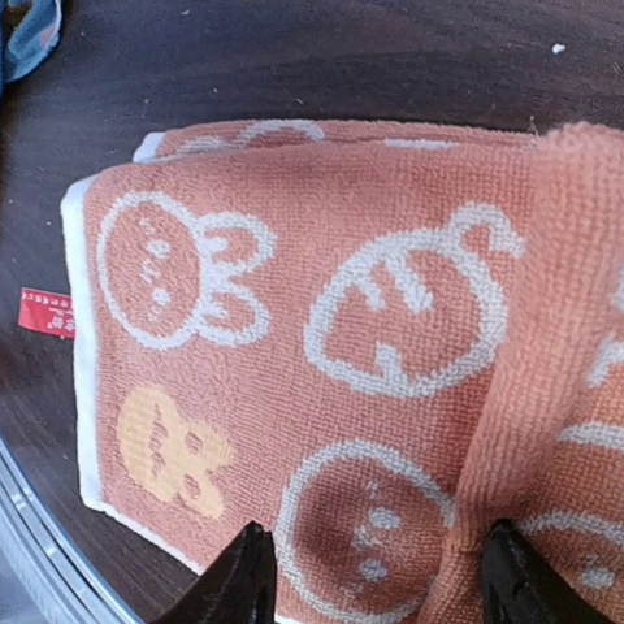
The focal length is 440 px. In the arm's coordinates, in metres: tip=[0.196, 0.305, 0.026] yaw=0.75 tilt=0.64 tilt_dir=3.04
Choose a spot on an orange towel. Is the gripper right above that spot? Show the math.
Orange towel: pixel (373, 341)
Going straight down, the gripper lands at: (382, 541)
Gap right in the image ≈ -0.002 m
Gap up in the image ≈ 0.047 m
Image right, in the arm's axes = (cos(yaw), sin(yaw)) = (cos(0.75), sin(0.75)) = (0.732, 0.682)
Image up, in the arm's axes = (-sin(yaw), cos(yaw)) = (-0.682, 0.732)
Move = gap right × image right + gap up × image up = -0.002 × (0.732, 0.682) + 0.047 × (-0.682, 0.732) = (-0.034, 0.033) m
New position = tip + move = (0.196, 0.305) + (-0.034, 0.033) = (0.162, 0.338) m
Length of the move = √((-0.034)² + 0.033²) = 0.047 m
Lined up (within 0.02 m)? 0.047 ≥ 0.02, so no
